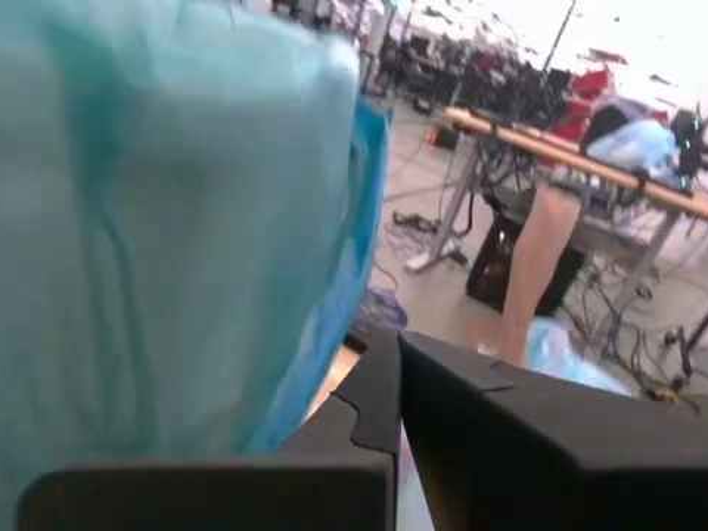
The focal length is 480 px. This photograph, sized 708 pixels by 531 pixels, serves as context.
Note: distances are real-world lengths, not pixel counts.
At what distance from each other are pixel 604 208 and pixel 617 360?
2.488ft

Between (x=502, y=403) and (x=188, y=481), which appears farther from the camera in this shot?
(x=502, y=403)

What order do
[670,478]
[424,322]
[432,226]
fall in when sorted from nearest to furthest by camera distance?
[670,478], [424,322], [432,226]

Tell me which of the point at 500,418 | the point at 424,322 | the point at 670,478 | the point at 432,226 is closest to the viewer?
the point at 670,478

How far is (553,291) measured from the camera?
2.405 meters

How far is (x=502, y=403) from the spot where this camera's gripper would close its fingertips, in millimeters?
49

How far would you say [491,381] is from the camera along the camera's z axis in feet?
0.237

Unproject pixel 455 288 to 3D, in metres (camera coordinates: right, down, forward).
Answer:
(0.560, 0.127, 2.658)

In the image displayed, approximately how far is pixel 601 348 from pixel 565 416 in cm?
265.8

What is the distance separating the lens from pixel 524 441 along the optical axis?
54mm

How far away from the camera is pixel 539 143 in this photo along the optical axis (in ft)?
7.052

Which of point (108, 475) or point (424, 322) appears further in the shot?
point (424, 322)

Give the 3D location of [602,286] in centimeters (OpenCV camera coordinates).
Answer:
(131.7, 11.4, 253.2)

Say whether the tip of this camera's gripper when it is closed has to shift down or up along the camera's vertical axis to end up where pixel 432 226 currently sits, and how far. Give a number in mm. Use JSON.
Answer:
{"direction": "up", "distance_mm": 298}

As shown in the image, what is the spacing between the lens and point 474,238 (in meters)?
3.258

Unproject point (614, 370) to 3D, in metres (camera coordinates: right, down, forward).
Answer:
(1.244, 0.504, 2.278)

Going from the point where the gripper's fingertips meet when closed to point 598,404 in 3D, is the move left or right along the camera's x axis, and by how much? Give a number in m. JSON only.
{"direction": "right", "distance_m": 0.020}

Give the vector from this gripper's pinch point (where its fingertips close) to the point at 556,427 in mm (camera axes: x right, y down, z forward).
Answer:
(12, -2, -57)

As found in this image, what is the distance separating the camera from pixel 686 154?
83.50 inches

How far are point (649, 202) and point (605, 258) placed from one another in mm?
500

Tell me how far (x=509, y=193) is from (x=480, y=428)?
2.702 meters

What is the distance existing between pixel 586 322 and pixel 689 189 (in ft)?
2.769

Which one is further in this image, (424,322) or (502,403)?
(424,322)

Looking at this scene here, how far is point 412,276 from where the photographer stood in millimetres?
2637

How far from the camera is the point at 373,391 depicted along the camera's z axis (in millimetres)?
76

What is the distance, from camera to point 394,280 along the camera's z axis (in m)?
2.514

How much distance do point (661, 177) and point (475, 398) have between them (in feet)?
7.780
